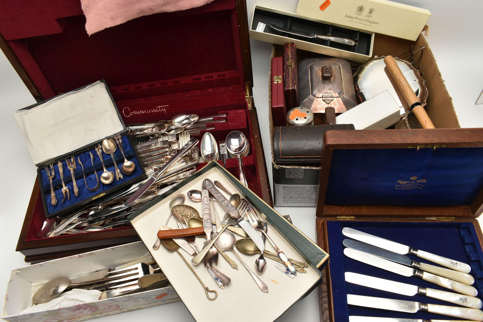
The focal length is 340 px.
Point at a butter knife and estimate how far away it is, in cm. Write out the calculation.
Position in the image: (314, 35)
Endpoints: (268, 24), (354, 43)
Apparent span = √((354 − 268)² + (43 − 24)²) = 88 px
Actual span ≈ 17.5 cm
Depth = focal length × actual span / apparent span = 340 × 17.5 / 88 = 67.6 cm
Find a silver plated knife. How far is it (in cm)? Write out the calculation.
Position in the image: (410, 272)
Endpoints: (344, 251), (477, 292)
Apparent span = √((477 − 344)² + (292 − 251)²) = 139 px
Actual span ≈ 20.0 cm
Depth = focal length × actual span / apparent span = 340 × 20.0 / 139 = 48.9 cm
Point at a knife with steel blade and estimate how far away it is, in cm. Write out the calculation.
Position in the image: (408, 261)
Endpoints: (343, 241), (474, 282)
Apparent span = √((474 − 343)² + (282 − 241)²) = 137 px
Actual span ≈ 19.8 cm
Depth = focal length × actual span / apparent span = 340 × 19.8 / 137 = 49.1 cm
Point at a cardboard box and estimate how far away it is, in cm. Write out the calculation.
Position in the image: (432, 106)
Endpoints: (273, 173), (436, 65)
Apparent span = √((436 − 273)² + (173 − 65)²) = 196 px
Actual span ≈ 36.1 cm
Depth = focal length × actual span / apparent span = 340 × 36.1 / 196 = 62.6 cm
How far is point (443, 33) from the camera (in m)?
0.725
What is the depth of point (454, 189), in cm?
48.9
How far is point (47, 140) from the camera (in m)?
0.620
